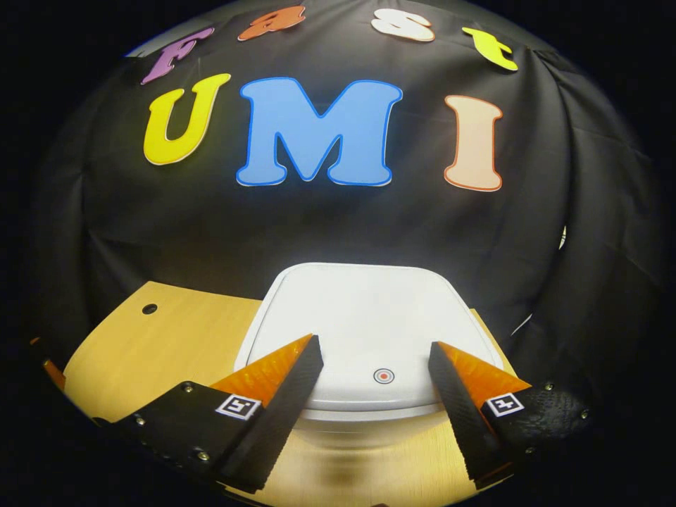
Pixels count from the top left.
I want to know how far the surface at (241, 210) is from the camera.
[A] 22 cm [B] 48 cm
[B] 48 cm

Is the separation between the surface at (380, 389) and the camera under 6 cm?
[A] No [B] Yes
[A] No

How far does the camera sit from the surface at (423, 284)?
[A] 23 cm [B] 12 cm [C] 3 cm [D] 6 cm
[A] 23 cm

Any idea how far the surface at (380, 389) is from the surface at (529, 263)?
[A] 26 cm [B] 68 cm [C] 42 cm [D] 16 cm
[B] 68 cm

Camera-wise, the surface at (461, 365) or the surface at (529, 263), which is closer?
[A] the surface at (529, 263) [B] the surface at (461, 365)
[B] the surface at (461, 365)

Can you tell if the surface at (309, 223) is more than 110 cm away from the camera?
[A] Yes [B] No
[B] No

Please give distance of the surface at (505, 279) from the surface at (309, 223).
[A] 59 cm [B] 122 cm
[A] 59 cm

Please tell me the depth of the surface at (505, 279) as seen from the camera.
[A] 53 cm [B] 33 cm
[A] 53 cm

